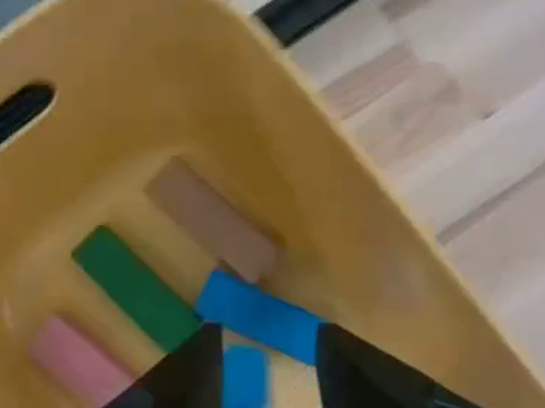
**left or right of the gripper, the green bar at 125,277?**
That's left.

**What about the pink bar at 66,351, within 10 cm of the jaw tips? Write 1 for yes and 0 for no.**
0

**What is the depth gap between the gripper fingertips and the green bar at 125,277, along the approach direction only?**
About 13.5 cm, forward only.

**What's the distance from the claw tips to the blue block at 264,319?**
Around 13.2 cm, I'd say.

